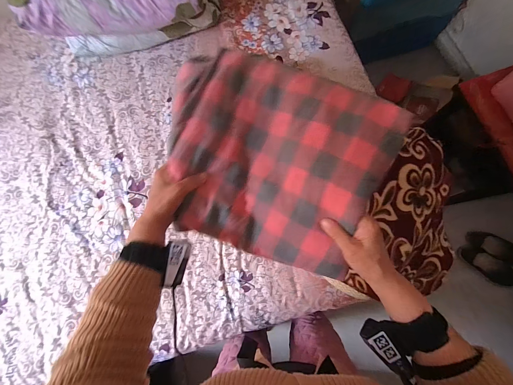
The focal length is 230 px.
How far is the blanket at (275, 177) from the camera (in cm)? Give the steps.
Endpoints: (175, 81), (397, 156)
Real size ~ 38.7 cm
Size in the image = sqrt((397 - 175)**2 + (156 - 81)**2) = 234 px
Distance from the camera = focal length * real size / size in the image = 230 * 38.7 / 234 = 38.0 cm
